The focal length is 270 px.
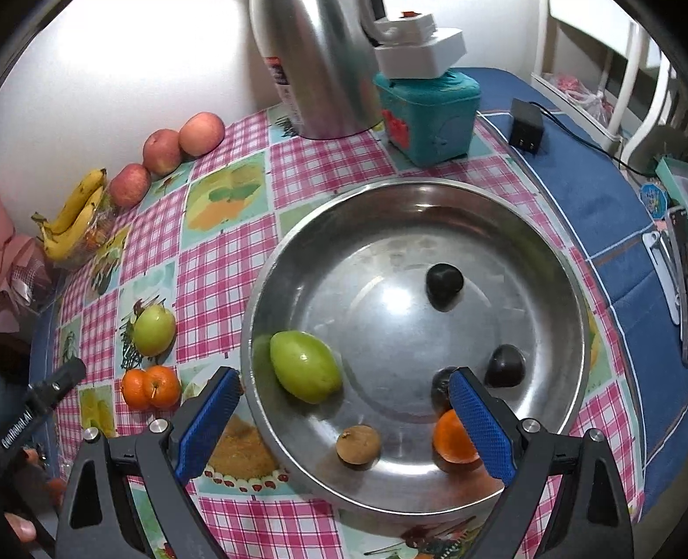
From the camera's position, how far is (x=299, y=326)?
19.4cm

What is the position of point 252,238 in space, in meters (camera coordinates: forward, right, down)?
(0.247, -0.088, -0.040)

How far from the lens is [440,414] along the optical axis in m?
0.15

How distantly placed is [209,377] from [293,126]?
0.30 meters

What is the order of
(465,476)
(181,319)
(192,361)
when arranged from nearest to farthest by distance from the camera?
(465,476)
(192,361)
(181,319)

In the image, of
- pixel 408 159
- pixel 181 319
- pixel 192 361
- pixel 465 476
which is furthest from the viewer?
pixel 408 159

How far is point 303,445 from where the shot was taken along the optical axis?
0.14 metres

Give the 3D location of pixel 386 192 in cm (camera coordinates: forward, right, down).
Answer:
(20.0, 3.3, -6.7)

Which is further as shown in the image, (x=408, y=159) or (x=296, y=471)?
(x=408, y=159)

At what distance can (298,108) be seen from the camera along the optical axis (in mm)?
259

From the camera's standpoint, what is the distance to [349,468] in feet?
0.46

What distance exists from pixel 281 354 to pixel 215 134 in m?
0.35

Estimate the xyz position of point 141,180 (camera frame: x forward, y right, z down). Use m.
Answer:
(0.329, -0.332, -0.169)

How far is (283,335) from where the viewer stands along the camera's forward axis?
0.551 feet

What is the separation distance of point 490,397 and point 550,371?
0.352ft

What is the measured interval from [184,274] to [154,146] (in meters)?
0.25

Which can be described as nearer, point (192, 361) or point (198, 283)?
point (192, 361)

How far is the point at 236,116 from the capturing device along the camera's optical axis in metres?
0.37

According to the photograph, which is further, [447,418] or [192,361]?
[192,361]

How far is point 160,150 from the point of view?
0.31m

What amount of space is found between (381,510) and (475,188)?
0.23 metres

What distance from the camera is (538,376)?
14.2 cm

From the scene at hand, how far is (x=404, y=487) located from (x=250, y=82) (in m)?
0.52
